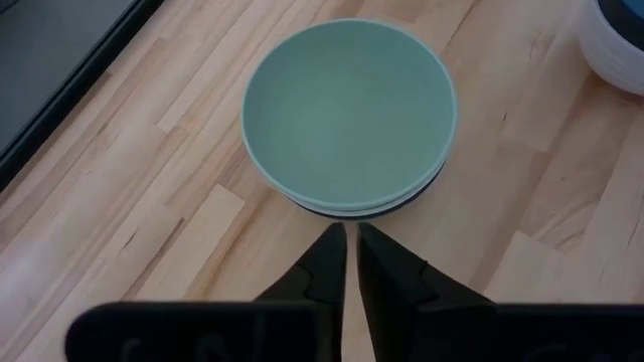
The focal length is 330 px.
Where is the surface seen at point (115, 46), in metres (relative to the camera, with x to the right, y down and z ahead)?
(-0.292, -0.192, 0.450)

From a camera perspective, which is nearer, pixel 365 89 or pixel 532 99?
pixel 365 89

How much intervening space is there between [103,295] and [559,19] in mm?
563

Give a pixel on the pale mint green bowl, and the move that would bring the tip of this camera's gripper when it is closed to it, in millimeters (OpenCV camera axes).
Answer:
(347, 112), offset (10, -80, 168)

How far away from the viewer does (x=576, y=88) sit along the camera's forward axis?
31.5cm

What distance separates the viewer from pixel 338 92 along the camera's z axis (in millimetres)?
276

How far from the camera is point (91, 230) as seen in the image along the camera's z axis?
0.36m

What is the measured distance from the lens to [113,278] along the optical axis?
34.2 cm

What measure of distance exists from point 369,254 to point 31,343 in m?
0.43

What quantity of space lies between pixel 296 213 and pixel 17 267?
32.9cm

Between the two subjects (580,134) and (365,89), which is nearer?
(365,89)

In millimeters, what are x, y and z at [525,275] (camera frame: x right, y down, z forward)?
(170, 77, 273)

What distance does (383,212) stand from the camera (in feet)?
0.76

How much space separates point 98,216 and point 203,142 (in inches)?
5.80

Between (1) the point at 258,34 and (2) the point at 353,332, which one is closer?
(2) the point at 353,332

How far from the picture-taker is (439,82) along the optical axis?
0.23 metres

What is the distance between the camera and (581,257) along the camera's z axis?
269 mm

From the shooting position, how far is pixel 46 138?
42.6 centimetres
